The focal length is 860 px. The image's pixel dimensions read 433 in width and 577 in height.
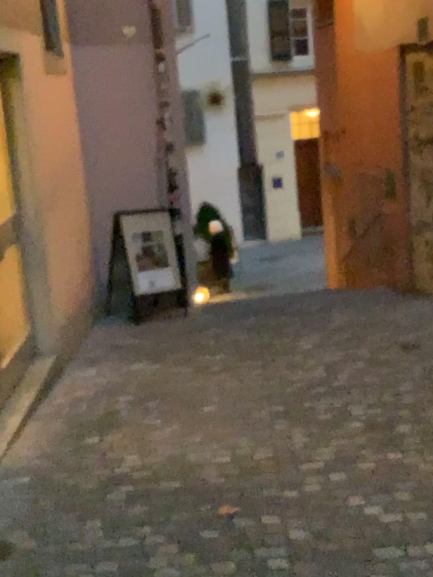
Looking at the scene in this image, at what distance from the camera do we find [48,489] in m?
4.03

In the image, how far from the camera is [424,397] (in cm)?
498

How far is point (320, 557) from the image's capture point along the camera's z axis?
309 cm

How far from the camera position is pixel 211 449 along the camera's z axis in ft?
14.5

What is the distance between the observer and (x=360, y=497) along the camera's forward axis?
362 cm
